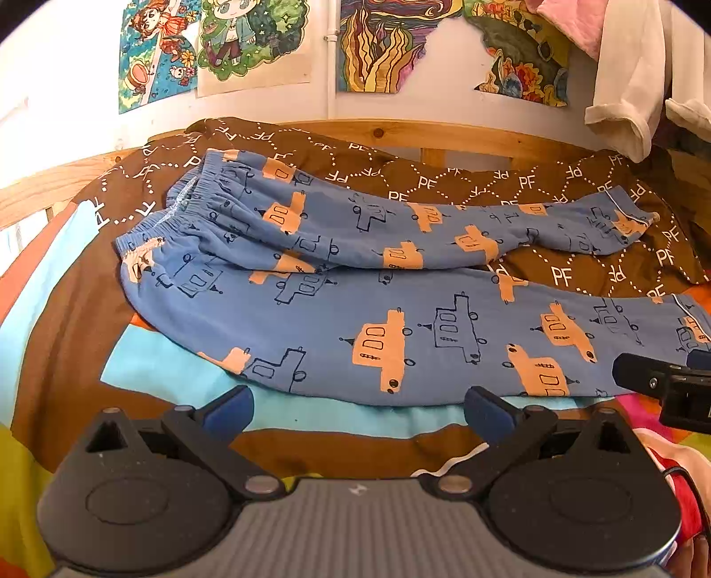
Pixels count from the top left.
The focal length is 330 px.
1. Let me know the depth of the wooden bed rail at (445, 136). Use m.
About 0.562 m
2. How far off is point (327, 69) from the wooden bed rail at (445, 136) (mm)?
About 282 mm
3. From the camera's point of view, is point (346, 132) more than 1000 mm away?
No
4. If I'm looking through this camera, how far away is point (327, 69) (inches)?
About 21.7 in
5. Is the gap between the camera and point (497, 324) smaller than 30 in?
Yes
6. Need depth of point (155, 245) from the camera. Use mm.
About 260 mm
